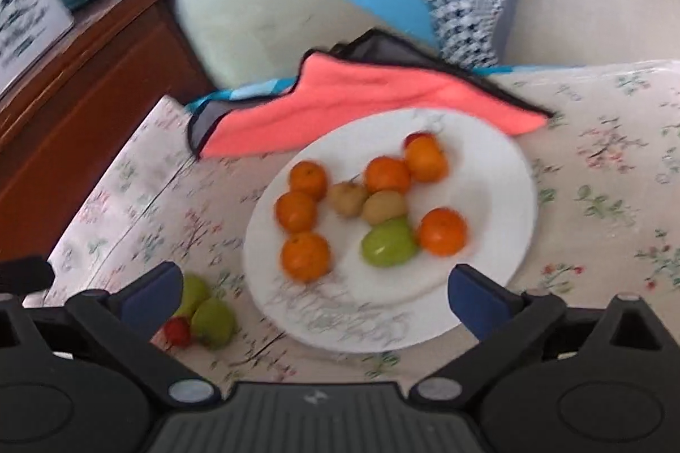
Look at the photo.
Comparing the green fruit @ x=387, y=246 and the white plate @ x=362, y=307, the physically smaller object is the green fruit.
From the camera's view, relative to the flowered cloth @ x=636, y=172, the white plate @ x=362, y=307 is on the left.
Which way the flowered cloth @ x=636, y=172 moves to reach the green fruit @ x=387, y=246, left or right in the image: left.
